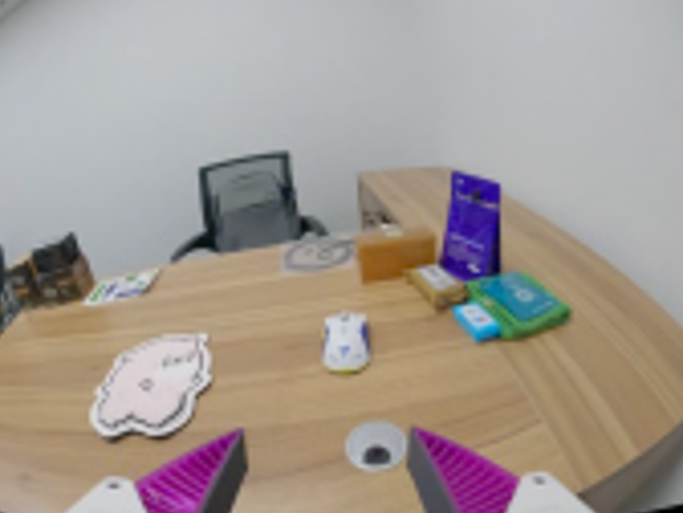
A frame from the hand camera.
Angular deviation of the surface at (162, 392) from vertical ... 81°
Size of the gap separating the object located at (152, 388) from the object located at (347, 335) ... 16.2 centimetres
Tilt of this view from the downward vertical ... 66°
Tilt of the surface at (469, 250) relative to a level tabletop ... 79°
